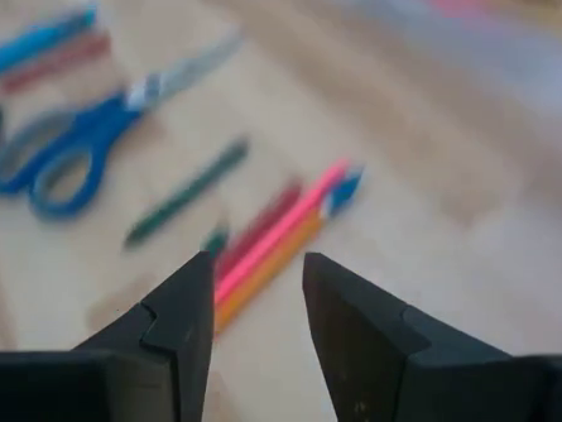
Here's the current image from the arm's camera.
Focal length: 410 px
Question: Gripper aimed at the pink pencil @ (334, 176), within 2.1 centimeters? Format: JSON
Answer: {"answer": false}

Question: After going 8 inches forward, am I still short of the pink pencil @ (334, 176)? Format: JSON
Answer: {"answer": false}

